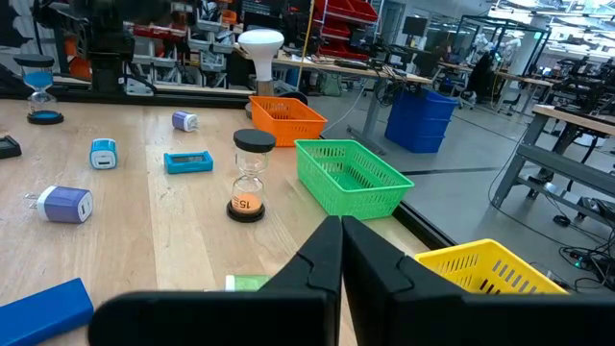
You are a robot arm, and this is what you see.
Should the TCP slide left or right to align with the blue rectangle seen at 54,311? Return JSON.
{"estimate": "left"}
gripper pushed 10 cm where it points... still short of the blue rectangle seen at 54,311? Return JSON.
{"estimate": false}
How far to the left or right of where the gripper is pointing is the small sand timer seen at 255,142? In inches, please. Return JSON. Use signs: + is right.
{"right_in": -2.7}
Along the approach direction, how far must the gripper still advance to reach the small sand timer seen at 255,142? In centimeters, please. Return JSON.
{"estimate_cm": 22.6}
